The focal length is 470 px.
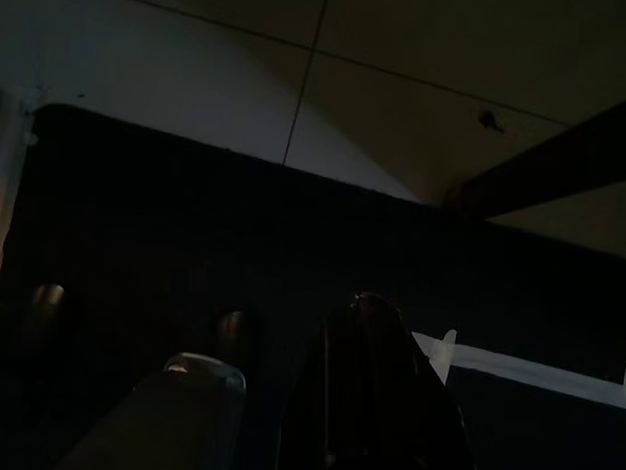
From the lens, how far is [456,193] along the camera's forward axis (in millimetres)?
623

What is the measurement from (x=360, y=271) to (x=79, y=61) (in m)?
0.479

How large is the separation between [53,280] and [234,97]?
13.55 inches

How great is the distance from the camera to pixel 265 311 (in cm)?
63.4

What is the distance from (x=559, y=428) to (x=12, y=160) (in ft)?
2.747

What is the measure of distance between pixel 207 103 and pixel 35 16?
0.259 meters

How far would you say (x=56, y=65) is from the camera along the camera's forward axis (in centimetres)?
64.2

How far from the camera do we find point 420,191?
665 millimetres

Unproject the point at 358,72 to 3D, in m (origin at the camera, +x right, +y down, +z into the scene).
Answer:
(0.065, -0.234, 0.675)

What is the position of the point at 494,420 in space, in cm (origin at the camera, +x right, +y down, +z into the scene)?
(25.5, 25.9, 64.4)

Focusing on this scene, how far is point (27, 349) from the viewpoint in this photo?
1.976 ft

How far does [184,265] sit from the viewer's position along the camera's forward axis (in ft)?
2.071

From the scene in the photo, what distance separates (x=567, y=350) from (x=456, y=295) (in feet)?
0.597

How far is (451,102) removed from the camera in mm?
680

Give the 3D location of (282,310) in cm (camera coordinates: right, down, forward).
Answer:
(-4.0, 10.2, 63.6)

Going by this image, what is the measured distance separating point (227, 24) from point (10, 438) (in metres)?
0.619

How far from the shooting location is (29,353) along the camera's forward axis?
601 mm

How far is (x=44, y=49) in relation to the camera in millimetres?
643
